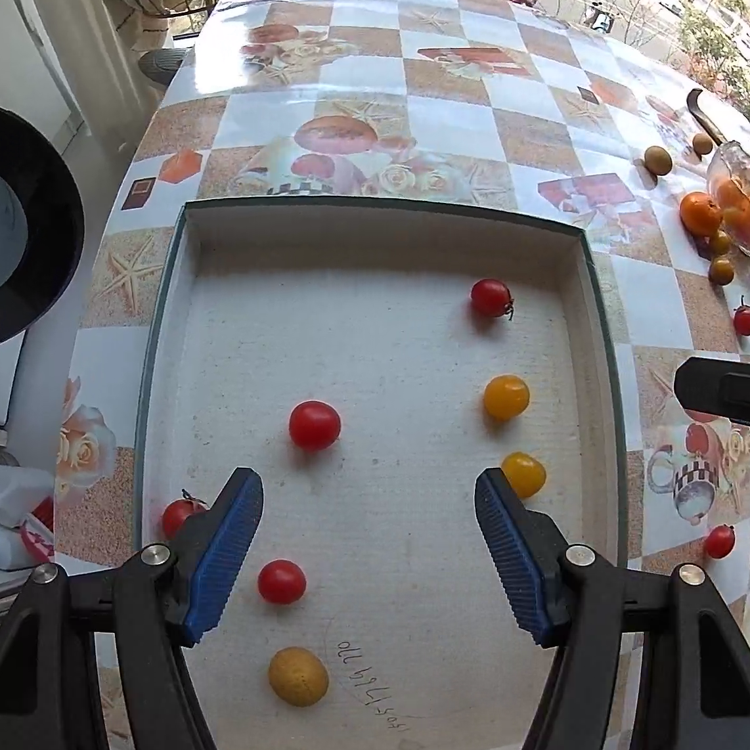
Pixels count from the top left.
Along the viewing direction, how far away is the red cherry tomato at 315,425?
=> 16.2 cm
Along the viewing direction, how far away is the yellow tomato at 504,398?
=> 17.5 cm
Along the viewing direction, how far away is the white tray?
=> 19.6 cm
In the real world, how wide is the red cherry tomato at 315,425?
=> 2.1 cm
